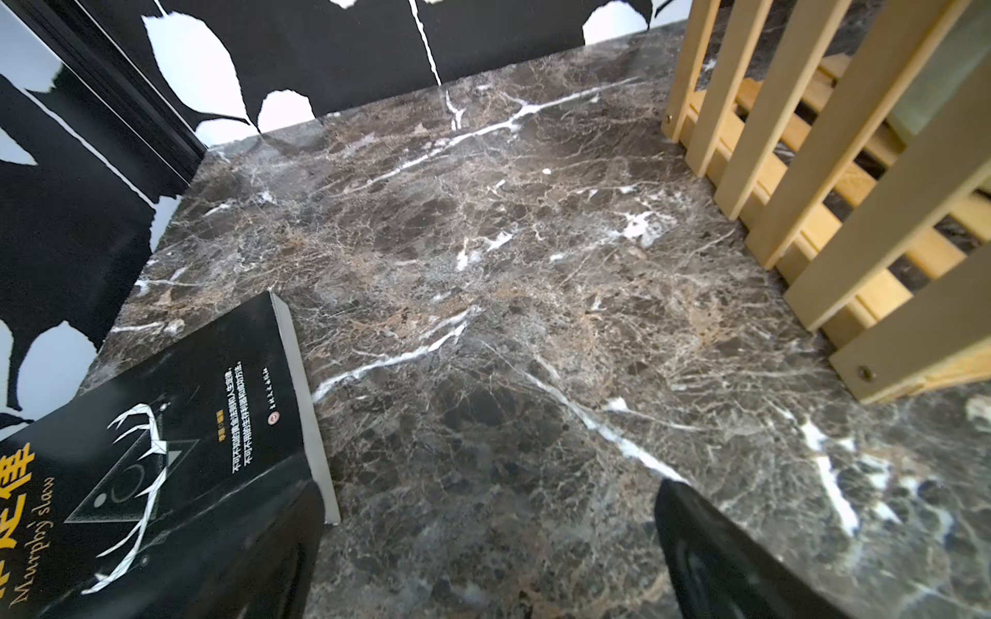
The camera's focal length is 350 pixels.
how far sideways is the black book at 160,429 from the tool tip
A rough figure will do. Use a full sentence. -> The arm's lateral step to align the jaws with the black book at 160,429 is 18 centimetres left.
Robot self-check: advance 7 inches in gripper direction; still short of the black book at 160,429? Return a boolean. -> false
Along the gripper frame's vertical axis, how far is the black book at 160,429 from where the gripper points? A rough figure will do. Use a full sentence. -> The up/down move of the end effector in its own frame that lines it up with the black book at 160,429 is 6 centimetres down.
